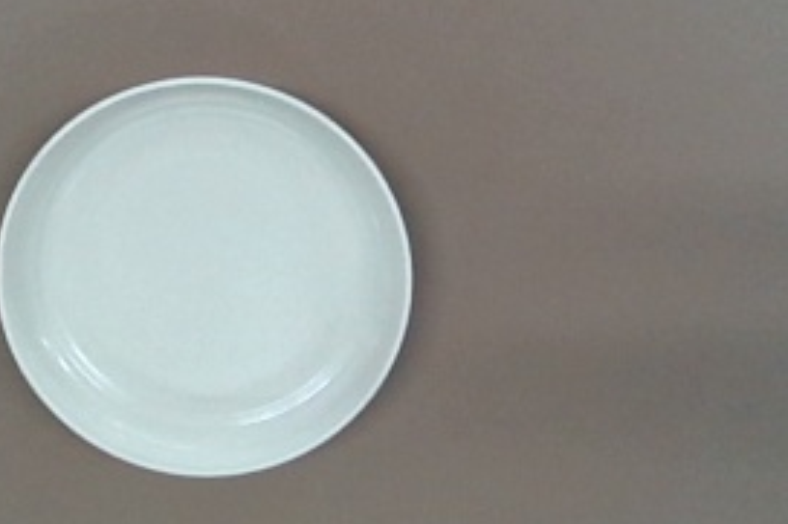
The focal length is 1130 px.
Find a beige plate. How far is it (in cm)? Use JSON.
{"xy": [204, 276], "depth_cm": 55.6}
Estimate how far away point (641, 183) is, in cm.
55.0
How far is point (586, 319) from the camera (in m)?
0.563
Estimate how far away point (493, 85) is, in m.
0.541
